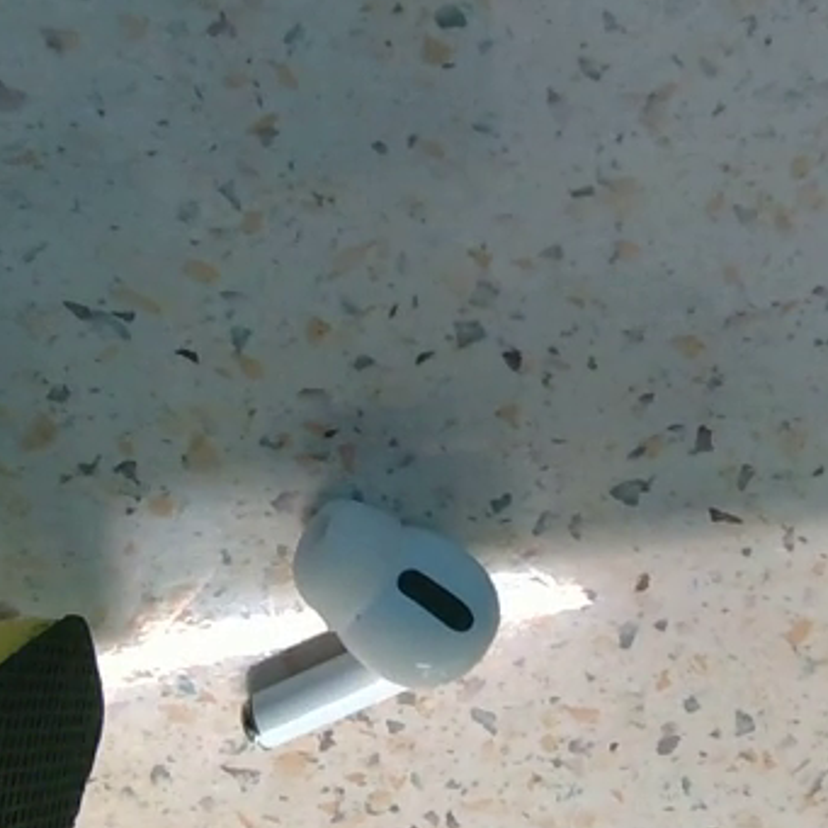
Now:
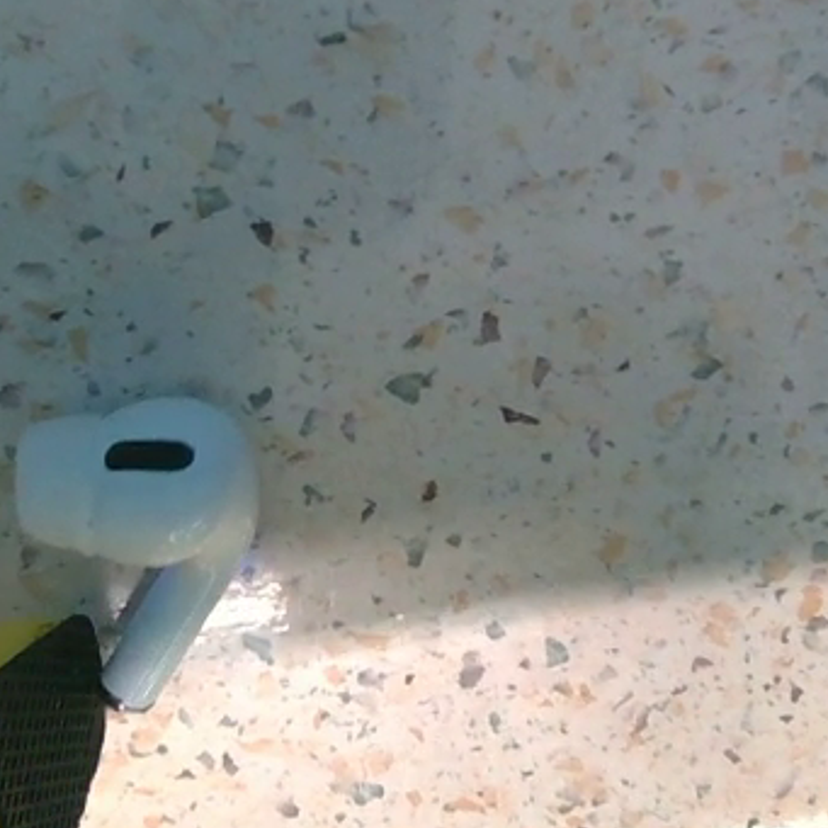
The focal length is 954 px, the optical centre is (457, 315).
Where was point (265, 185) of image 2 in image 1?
[517, 319]
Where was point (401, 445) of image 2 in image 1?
[620, 542]
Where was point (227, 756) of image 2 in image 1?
[450, 814]
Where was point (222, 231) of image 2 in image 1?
[477, 359]
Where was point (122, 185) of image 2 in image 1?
[394, 321]
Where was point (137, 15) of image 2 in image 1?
[415, 175]
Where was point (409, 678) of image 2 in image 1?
[613, 746]
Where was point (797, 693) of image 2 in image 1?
out of view
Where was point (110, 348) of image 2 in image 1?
[374, 461]
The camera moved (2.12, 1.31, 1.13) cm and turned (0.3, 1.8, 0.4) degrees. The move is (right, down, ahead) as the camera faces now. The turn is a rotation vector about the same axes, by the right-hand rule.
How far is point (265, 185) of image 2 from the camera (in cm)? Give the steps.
Same point in image 1: (517, 319)
Lens distortion: small
With the camera's turn undone = (517, 319) rotated by (-0.3, -1.8, -0.4) degrees = (487, 324)
Shift in x = 487 - 265 = 222 px
Pixels from centre = 487 - 457 = 30 px
Depth = (focal length × move right - pixels from centre × move ahead) / shift = (954 × 2.12 - 30 × 1.13) / 222 = (2022.48 - 33.9) / 222 = 1988.58 / 222 = 9.0 cm
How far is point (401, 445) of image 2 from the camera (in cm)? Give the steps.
Same point in image 1: (620, 542)
Lens distortion: small
With the camera's turn undone = (620, 542) rotated by (-0.3, -1.8, -0.4) degrees = (591, 545)
Shift in x = 591 - 401 = 190 px
Pixels from centre = 591 - 457 = 134 px
Depth = (focal length × move right - pixels from centre × move ahead) / shift = (954 × 2.12 - 134 × 1.13) / 190 = (2022.48 - 151.42) / 190 = 1871.06 / 190 = 9.8 cm
